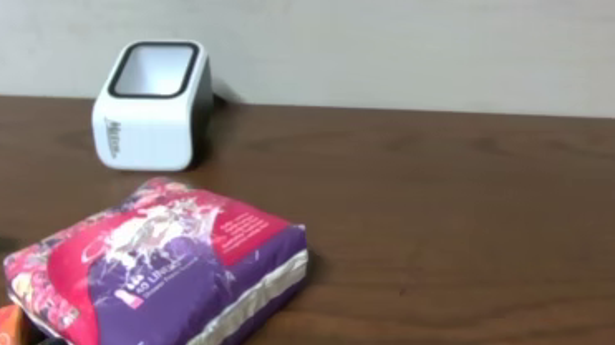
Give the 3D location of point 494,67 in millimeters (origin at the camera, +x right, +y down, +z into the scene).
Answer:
(200, -112, 565)

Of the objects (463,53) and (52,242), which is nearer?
(52,242)

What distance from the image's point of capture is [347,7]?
55.6 cm

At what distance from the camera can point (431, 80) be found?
1.911 ft

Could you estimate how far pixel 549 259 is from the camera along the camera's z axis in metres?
0.37

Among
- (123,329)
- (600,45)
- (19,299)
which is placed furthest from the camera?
(600,45)

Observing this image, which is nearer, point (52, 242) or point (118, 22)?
point (52, 242)

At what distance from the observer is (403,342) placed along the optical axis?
0.31 metres

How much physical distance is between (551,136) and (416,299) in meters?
0.29

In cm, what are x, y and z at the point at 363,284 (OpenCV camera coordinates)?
(3.8, 7.4, 35.4)

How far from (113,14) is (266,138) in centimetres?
22.1

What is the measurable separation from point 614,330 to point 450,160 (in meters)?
0.22

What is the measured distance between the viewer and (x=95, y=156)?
1.714 feet

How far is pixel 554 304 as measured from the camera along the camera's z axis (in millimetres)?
329

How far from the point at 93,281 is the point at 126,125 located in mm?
219

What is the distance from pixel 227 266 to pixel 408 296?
12.4 cm

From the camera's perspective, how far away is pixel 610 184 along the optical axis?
0.45 m

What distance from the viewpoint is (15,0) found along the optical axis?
604mm

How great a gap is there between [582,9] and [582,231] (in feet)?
0.83

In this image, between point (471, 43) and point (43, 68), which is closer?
point (471, 43)

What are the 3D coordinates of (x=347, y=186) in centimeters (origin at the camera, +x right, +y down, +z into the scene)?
(3.5, 1.2, 46.1)

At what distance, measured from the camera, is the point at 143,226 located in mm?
310

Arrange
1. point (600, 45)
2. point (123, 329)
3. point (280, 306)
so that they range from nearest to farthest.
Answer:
point (123, 329) < point (280, 306) < point (600, 45)
